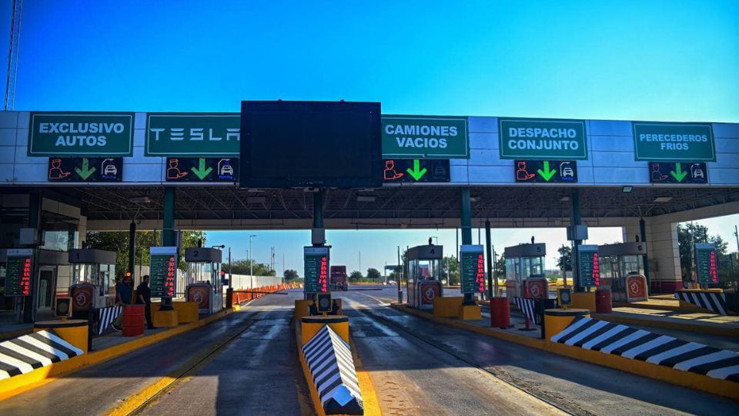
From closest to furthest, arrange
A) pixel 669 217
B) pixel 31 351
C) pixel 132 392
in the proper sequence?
pixel 132 392, pixel 31 351, pixel 669 217

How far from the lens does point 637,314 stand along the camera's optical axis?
20.2 metres

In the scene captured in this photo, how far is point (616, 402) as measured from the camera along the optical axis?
7293mm

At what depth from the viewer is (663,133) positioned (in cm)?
2158

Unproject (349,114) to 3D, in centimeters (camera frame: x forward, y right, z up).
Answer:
(1711, -67, 306)

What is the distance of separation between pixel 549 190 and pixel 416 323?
960 cm

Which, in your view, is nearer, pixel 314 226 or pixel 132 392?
pixel 132 392

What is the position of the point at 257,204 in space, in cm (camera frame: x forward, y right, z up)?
(2844, -608, 19)

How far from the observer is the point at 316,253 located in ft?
67.8

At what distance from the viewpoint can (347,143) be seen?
17.0 m

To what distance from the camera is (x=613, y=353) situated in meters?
9.97

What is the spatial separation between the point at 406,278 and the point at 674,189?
1421 centimetres

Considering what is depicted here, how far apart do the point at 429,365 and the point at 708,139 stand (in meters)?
18.0

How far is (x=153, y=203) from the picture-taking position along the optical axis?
27.3 m

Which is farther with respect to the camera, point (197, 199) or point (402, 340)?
point (197, 199)

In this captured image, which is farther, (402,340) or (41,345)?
(402,340)

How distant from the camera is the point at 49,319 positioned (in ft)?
72.9

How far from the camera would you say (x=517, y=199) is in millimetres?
27672

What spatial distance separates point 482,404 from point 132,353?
9.42 m

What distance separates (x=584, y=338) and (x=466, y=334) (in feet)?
18.6

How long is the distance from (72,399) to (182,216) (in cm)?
2539

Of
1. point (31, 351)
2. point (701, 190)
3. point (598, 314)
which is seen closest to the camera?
point (31, 351)

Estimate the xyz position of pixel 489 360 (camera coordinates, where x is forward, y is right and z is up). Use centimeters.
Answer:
(1117, 255, -324)
